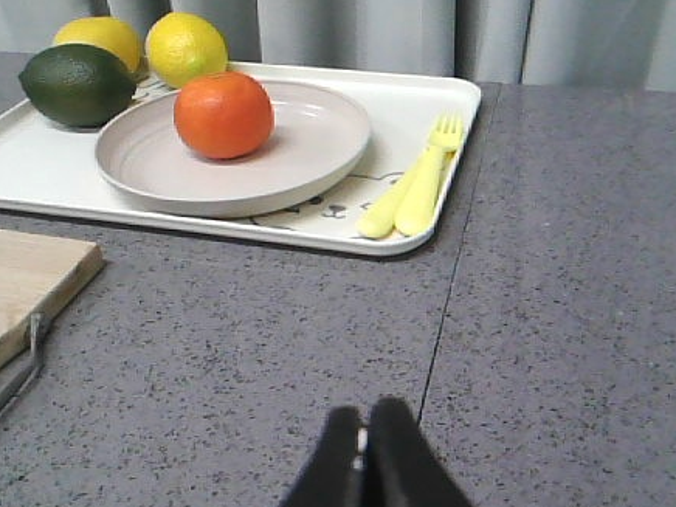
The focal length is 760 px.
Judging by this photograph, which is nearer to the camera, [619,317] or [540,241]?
[619,317]

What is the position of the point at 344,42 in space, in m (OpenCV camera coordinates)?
(0.007, -0.202, 0.733)

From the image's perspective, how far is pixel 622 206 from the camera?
496 millimetres

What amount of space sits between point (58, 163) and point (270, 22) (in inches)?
9.66

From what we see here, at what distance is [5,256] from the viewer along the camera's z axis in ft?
1.500

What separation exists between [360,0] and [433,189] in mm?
275

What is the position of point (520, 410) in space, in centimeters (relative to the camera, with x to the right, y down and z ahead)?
(8.5, 7.3, 35.4)

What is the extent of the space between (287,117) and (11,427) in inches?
13.51

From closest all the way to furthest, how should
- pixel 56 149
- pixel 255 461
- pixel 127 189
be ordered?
pixel 255 461, pixel 127 189, pixel 56 149

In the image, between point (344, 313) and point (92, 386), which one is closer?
point (92, 386)

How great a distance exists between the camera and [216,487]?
1.067ft

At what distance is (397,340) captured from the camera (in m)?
0.397

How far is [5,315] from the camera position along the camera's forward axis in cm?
40.9

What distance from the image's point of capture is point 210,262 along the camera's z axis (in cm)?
46.9

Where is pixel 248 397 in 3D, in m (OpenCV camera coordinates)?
(-0.043, 0.069, 0.368)

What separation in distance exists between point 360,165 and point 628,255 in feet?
0.662

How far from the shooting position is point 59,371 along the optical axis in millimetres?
393

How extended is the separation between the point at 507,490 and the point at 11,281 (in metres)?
0.291

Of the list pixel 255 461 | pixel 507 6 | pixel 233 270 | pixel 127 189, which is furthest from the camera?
pixel 507 6

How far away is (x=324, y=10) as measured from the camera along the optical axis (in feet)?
2.352

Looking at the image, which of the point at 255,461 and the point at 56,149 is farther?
the point at 56,149

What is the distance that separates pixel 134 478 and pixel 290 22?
0.490m

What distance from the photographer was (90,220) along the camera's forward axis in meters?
0.518
